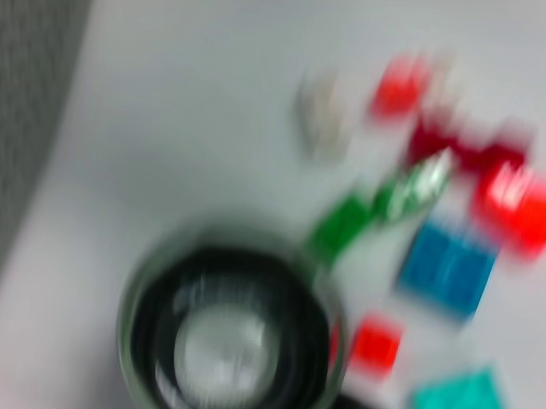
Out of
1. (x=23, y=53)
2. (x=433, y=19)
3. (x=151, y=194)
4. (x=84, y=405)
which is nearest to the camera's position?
(x=23, y=53)

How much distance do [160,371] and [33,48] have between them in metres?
0.123

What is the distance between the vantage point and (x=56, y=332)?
0.814ft

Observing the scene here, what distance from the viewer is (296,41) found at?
304 mm

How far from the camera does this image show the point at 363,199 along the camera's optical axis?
0.282 meters

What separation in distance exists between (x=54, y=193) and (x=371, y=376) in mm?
147

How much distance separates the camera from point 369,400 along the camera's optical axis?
25.4 cm

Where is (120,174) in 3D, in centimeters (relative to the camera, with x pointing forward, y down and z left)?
(27.3, -1.3, 6.4)

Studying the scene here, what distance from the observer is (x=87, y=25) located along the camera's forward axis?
10.81 inches

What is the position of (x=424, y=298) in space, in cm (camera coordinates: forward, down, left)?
(26.4, 3.7, -6.0)

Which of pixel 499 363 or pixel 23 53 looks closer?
pixel 23 53

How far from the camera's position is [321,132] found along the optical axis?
28.0 centimetres

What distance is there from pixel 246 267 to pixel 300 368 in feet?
0.139

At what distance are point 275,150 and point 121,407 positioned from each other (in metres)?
0.122

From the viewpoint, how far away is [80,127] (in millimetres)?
278

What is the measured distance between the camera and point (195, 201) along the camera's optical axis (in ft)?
0.896

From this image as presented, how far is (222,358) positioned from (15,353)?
7.8 cm

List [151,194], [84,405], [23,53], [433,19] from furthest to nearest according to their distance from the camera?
[433,19] > [151,194] > [84,405] > [23,53]

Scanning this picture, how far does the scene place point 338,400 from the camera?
0.732 feet

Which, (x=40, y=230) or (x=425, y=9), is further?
(x=425, y=9)

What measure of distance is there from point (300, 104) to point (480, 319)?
118 mm

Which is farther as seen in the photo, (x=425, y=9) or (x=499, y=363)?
(x=425, y=9)

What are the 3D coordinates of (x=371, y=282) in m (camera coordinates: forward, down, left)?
(0.271, 0.032, -0.040)
